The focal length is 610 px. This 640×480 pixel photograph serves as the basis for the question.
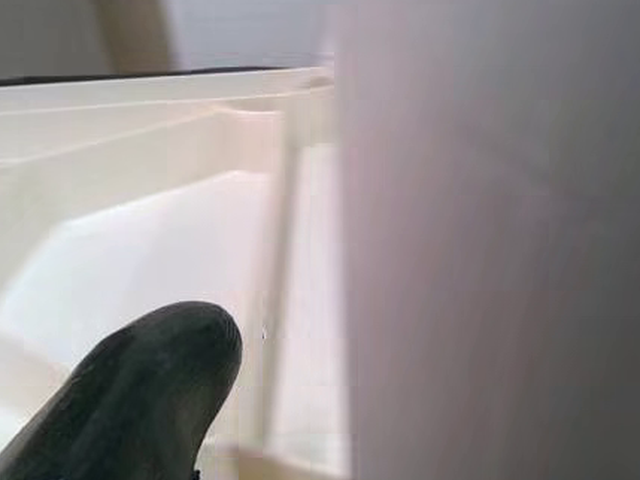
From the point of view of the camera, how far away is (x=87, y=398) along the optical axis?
67mm

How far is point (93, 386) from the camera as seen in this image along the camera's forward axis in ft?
0.225

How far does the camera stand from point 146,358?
7.6 centimetres

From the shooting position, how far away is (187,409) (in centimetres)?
7.9

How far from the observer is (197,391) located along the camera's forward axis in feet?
0.272

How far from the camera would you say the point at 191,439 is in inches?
3.12

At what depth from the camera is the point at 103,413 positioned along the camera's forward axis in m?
0.066

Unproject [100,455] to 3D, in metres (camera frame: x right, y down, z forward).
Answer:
(-0.022, 0.022, 0.062)

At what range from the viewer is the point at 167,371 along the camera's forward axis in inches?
3.01

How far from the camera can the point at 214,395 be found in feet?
0.293
